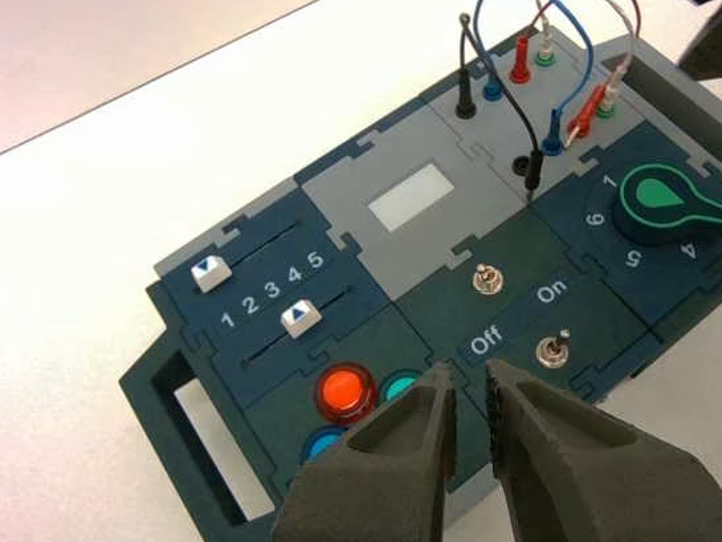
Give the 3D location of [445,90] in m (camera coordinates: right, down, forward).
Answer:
(0.057, -0.120, 0.382)

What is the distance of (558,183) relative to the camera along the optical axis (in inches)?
13.32

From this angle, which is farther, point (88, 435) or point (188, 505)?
point (88, 435)

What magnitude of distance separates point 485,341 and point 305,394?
10.1cm

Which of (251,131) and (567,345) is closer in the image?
(567,345)

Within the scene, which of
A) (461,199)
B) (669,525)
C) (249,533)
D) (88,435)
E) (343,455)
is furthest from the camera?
(88,435)

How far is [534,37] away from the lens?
38.9cm

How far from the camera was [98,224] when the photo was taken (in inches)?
19.16

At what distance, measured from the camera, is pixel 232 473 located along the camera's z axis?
1.155 feet

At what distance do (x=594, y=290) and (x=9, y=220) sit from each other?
1.507 feet

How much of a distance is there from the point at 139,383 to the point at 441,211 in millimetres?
197

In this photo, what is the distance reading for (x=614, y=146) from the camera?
0.34m

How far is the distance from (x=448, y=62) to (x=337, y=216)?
0.23 metres

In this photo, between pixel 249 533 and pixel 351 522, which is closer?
pixel 351 522

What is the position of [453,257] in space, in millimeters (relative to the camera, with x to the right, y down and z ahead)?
(55, -8, 331)

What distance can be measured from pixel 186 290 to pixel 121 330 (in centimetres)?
12.2

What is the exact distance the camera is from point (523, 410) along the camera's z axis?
3.92 inches

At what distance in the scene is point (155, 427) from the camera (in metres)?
0.32

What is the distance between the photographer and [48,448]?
416 millimetres

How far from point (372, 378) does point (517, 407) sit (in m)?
0.21

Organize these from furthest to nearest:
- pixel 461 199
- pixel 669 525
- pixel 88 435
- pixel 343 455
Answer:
pixel 88 435 > pixel 461 199 > pixel 343 455 > pixel 669 525

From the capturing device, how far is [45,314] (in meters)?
0.46

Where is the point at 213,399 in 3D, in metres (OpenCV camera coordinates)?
(-0.078, 0.070, 0.319)
